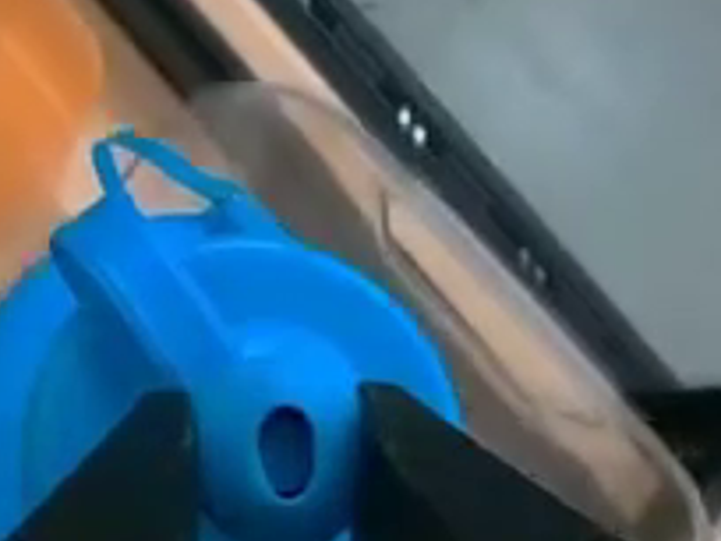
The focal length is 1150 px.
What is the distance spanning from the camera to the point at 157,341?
4.37 inches

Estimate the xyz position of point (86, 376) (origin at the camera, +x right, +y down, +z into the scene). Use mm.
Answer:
(-28, 11, 115)

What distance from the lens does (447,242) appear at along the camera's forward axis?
37.6 cm

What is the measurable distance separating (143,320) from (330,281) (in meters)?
0.021

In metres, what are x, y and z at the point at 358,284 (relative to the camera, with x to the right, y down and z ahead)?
(-0.001, 0.001, 0.124)

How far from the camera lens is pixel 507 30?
4.491 ft

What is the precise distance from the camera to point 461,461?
0.089 meters

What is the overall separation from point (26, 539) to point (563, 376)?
0.318m

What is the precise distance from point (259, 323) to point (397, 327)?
0.051ft

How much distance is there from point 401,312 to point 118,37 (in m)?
0.276

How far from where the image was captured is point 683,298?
1.351m

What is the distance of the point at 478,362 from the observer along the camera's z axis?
1.219 ft

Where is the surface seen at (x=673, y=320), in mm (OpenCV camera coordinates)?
(340, 54, 1343)

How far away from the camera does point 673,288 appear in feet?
4.428

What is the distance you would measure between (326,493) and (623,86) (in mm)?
1337

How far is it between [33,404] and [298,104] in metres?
0.265

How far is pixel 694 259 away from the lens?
136.2 cm

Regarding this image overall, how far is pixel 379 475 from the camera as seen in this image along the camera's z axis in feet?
0.303
